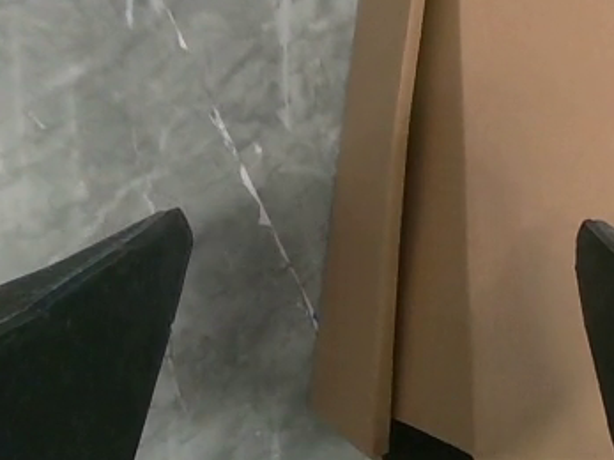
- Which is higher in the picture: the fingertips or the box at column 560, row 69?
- The box at column 560, row 69.
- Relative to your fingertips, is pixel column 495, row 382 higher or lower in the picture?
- Lower.
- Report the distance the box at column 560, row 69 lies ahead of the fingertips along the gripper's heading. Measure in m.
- 0.07 m.
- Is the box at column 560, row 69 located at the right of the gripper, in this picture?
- Yes.
